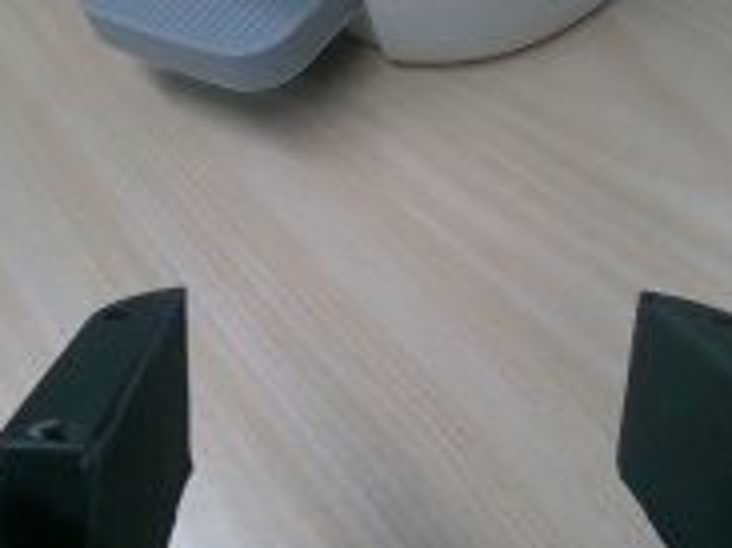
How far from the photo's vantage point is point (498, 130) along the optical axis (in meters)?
0.194

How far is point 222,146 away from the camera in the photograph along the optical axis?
0.210 m

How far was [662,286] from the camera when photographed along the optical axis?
16.4cm

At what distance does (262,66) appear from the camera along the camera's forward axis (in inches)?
7.25

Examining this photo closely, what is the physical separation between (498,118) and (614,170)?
2.9 centimetres

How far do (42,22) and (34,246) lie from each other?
0.087m

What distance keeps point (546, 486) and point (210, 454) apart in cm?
6.3

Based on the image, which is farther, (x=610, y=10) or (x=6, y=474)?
(x=610, y=10)

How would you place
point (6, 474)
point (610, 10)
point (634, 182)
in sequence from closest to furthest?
1. point (6, 474)
2. point (634, 182)
3. point (610, 10)

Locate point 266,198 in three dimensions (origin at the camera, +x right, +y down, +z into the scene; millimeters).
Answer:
(-23, -17, 198)

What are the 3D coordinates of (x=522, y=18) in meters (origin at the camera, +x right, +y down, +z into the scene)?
(0.034, -0.056, 0.194)

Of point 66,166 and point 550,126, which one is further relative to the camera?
point 66,166

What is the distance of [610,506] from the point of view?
14.4cm

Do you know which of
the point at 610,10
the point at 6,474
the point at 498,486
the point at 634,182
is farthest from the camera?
the point at 610,10

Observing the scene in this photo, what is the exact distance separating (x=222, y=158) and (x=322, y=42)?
0.038 meters

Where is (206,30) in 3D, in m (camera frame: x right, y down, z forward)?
(-0.035, -0.054, 0.190)

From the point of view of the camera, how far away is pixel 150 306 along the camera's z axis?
0.314 feet

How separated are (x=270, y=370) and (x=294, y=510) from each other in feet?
0.098

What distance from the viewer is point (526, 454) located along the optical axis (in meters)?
0.152

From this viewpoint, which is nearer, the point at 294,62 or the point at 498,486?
the point at 498,486

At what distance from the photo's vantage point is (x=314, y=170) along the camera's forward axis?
199mm

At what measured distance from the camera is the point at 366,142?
200mm

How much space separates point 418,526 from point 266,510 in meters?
0.028
